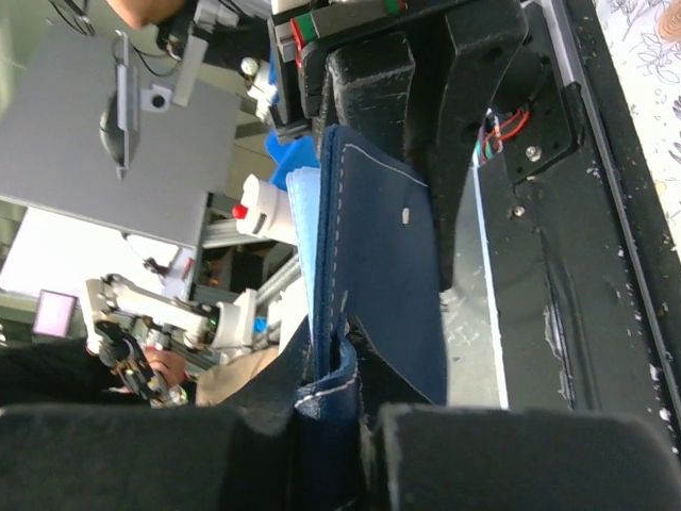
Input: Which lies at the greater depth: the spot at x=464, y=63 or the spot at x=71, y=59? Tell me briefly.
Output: I think the spot at x=71, y=59.
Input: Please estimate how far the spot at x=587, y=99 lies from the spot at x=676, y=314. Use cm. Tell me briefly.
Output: Best guess: 20.2 cm.
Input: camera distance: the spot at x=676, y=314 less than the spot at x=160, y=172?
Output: Yes
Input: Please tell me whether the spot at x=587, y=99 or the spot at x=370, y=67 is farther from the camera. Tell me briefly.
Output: The spot at x=587, y=99.
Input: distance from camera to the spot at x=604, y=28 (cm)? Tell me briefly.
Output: I'd estimate 40.7 cm.
